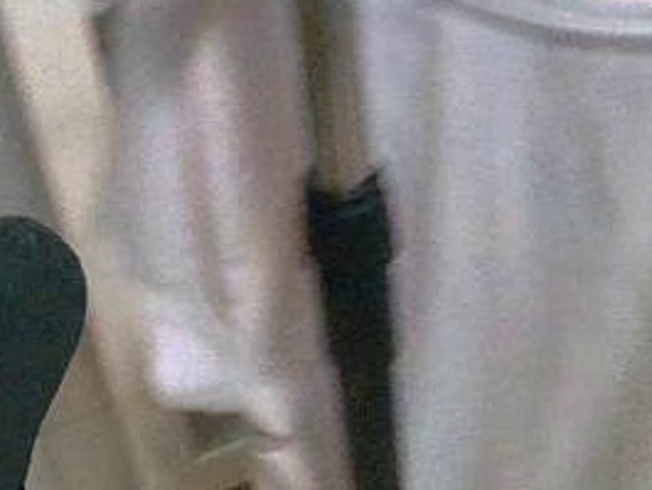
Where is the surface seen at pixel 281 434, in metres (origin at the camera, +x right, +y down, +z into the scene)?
(-0.021, 0.091, 0.485)

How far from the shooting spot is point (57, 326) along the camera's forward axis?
0.093m

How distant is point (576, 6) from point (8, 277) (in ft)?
0.915

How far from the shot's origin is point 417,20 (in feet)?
1.155

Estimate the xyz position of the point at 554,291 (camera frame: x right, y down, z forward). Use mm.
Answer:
(87, 18, 387)

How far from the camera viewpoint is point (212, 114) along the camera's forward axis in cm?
40.9

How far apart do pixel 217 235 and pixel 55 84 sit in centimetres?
38.2

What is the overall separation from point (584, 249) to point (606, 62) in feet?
0.240

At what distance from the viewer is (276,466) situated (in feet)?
1.647

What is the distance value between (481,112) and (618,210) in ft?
0.196

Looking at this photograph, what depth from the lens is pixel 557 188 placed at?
366 mm

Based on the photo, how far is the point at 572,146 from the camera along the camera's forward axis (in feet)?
1.165

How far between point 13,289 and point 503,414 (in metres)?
0.362

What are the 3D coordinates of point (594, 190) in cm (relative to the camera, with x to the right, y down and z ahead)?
(9.5, -2.0, 35.9)

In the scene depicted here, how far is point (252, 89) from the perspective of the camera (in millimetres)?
397

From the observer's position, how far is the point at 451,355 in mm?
420

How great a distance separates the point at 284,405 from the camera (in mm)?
472

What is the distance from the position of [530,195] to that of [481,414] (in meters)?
0.108
